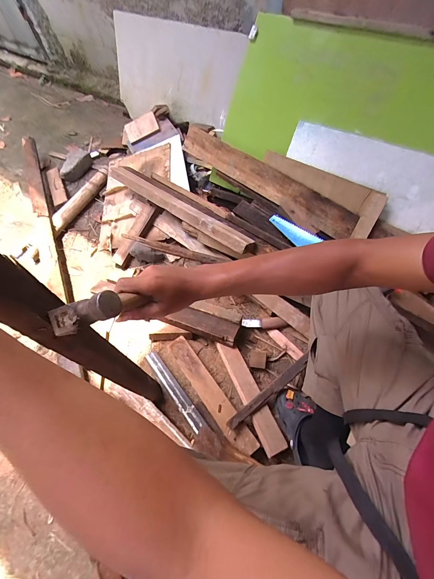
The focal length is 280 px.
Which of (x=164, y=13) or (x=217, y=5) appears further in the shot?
(x=164, y=13)

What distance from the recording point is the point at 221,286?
409mm

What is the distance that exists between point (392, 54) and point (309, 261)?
34.76 inches

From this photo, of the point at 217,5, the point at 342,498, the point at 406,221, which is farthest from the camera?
the point at 217,5

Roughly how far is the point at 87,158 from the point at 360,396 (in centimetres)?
155.1

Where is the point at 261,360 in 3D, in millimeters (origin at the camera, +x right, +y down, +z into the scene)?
(141, 226, 883)

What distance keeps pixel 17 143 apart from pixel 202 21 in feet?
3.970

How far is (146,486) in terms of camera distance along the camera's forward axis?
17.4 centimetres

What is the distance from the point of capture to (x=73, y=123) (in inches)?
67.43

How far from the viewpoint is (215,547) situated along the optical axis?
0.529 feet

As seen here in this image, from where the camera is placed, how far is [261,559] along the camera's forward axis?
15.7 cm

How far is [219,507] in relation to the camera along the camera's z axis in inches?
7.25

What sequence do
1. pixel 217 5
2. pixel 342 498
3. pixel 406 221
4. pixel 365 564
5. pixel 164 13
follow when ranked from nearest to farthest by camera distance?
pixel 365 564 → pixel 342 498 → pixel 406 221 → pixel 217 5 → pixel 164 13

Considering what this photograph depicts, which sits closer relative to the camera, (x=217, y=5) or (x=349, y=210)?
(x=349, y=210)

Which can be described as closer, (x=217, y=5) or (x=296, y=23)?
(x=296, y=23)

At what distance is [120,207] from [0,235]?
57.9cm

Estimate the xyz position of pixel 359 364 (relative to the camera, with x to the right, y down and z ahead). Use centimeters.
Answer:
(28.5, 15.0, 54.9)

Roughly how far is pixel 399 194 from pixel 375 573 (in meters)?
0.918

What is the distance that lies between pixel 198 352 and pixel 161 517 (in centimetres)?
75.2

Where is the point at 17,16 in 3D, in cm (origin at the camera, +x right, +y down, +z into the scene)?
(-126.4, -173.0, 174.9)

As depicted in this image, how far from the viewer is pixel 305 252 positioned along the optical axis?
41.3 centimetres

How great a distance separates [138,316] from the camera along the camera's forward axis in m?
0.387

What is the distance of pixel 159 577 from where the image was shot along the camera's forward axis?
0.158 metres
